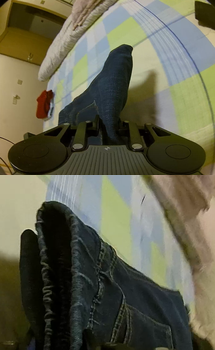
Prompt: distance point [156, 219] and point [194, 224]
Report lengths in inches. Leave out the unit.
Response: 11.8

Prompt: Am I right that point [9, 253] is closer to the camera than point [204, 253], or not? Answer yes or no.
Response: Yes

Prompt: What distance is point [156, 219] from the camera at in inches? Leave out the unit.
Response: 34.3

Prompt: Kindly provide the distance between point [168, 187] and point [208, 229]. Report lengths in inches. Leave out the unit.
Response: 19.5

Prompt: Estimate the distance between the camera and point [168, 187]. Report lengths in inches. Leave out the unit.
Response: 34.4

Prompt: Quick check: how far is point [194, 283] from point [9, 253] in inches? Leave out the unit.
Response: 49.4

Prompt: which is deeper point [194, 224] or point [208, 229]
Response: point [208, 229]

Prompt: Find the depth of point [194, 283]. Report lengths in inches. Leave out the unit.
Response: 51.9

